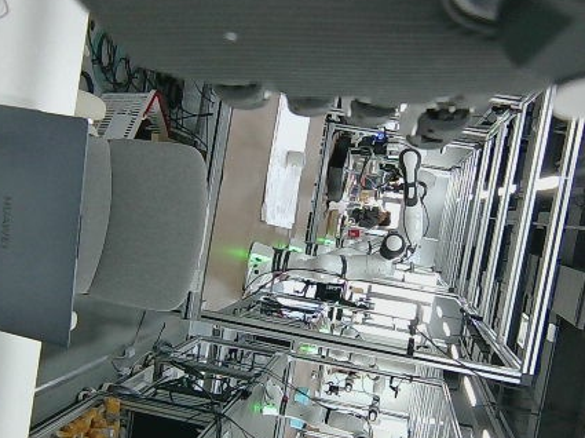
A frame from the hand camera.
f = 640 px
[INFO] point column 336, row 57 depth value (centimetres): 10.7
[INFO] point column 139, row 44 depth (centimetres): 11.4
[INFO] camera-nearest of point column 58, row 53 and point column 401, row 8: point column 401, row 8
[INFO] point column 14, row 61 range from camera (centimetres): 97.5
